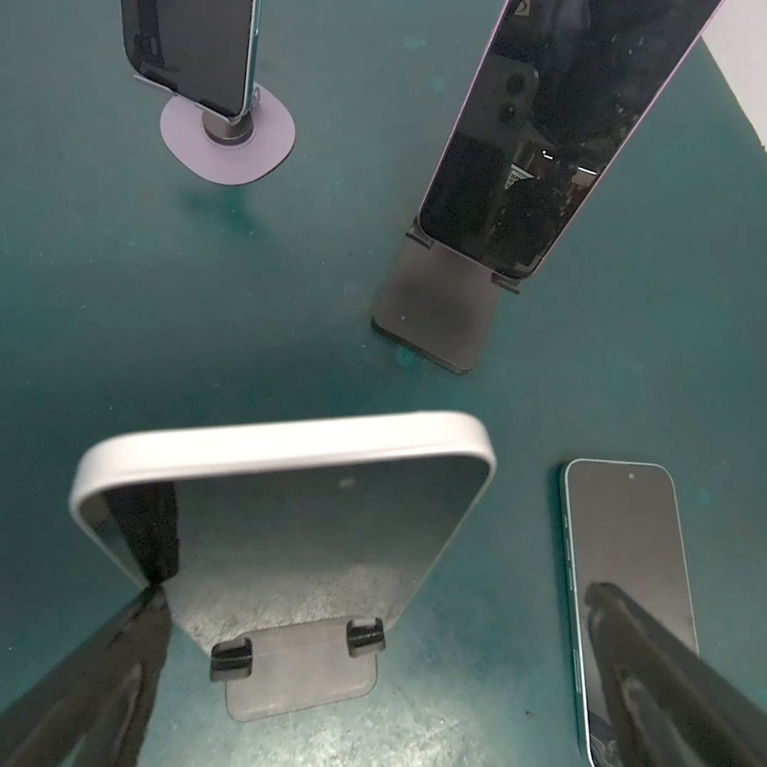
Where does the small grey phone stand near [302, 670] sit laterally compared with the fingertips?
0.034 meters left.
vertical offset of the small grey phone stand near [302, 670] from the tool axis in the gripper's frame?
0.122 meters down.
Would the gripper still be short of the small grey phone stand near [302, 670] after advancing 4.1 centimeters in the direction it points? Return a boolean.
True
